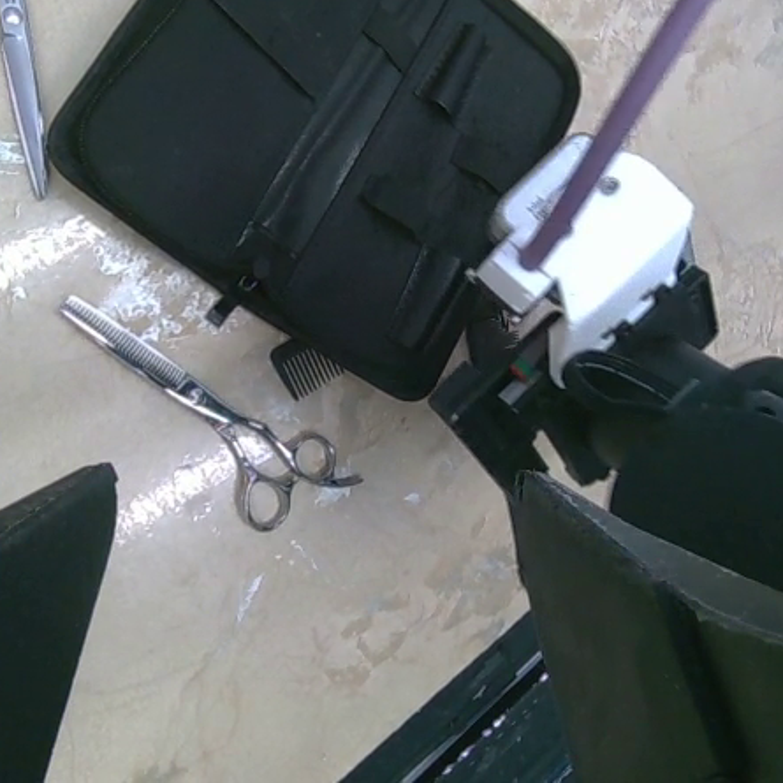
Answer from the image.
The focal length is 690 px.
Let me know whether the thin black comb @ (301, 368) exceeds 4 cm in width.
no
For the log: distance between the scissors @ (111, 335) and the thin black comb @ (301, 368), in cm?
9.2 cm
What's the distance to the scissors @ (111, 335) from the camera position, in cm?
29.7 cm
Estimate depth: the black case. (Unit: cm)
32.6 cm
